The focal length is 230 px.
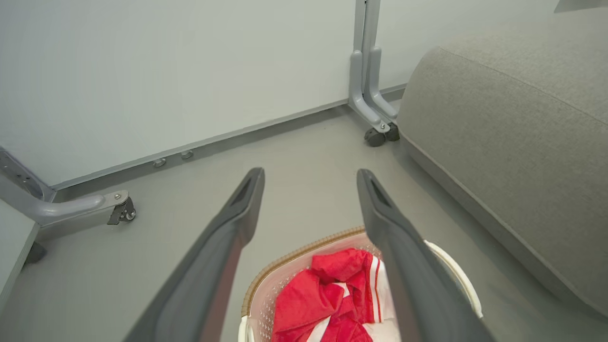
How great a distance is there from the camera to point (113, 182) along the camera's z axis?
2.353 feet

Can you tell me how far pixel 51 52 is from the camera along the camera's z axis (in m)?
0.444

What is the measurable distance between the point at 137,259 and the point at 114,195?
174mm

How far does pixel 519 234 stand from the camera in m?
0.382

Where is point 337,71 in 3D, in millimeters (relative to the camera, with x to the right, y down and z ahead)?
(111, -289, 739)

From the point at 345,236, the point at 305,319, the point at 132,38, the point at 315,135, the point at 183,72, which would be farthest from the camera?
the point at 315,135

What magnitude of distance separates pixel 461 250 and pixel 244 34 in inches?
27.94

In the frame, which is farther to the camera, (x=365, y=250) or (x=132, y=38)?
(x=132, y=38)

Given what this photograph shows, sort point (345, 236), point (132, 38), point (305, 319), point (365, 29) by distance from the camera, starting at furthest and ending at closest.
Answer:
point (365, 29), point (132, 38), point (345, 236), point (305, 319)

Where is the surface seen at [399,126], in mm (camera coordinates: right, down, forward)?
(256, -95, 611)

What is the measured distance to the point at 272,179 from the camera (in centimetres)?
67.9

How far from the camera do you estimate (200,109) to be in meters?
0.645

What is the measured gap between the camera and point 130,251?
21.78 inches

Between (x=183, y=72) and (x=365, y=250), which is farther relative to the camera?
(x=183, y=72)

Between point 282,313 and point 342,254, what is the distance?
0.416 ft

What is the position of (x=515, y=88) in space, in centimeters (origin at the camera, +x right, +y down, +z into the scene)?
(33.8, -11.8, 35.3)

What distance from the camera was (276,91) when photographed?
700 millimetres

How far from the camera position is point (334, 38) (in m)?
0.664

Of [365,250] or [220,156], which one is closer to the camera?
[365,250]

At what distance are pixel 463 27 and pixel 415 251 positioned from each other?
105.3 centimetres

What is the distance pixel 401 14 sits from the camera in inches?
27.16

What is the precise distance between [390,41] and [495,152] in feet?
1.688

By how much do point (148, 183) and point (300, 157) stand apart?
47.8 cm
